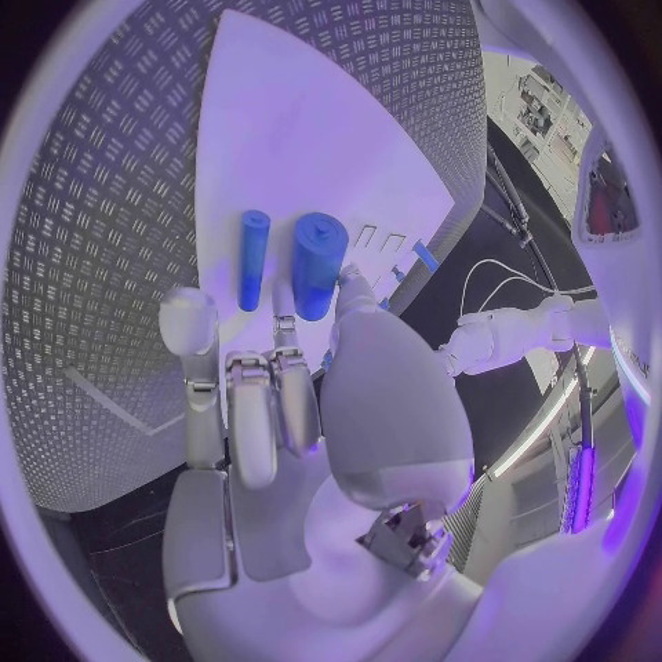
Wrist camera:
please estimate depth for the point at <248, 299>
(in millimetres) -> 104 millimetres
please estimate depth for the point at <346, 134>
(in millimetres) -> 81 millimetres
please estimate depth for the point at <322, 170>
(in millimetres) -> 91 millimetres
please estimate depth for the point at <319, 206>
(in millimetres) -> 108 millimetres
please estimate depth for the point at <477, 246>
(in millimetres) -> 561 millimetres
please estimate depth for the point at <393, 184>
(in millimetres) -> 133 millimetres
